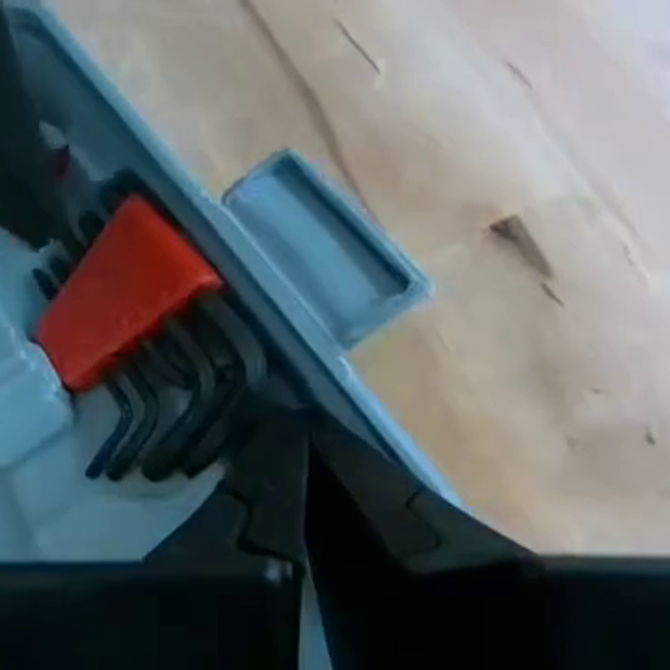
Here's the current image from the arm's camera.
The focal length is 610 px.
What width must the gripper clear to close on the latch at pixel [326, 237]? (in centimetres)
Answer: 1.8 cm
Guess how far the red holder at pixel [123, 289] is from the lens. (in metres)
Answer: 0.117 m
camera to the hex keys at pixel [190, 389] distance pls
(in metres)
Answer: 0.115 m
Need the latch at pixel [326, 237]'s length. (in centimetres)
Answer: 3.9 cm
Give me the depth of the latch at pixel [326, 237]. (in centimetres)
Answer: 11.0 cm
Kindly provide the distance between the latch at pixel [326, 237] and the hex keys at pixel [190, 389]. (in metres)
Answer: 0.038 m
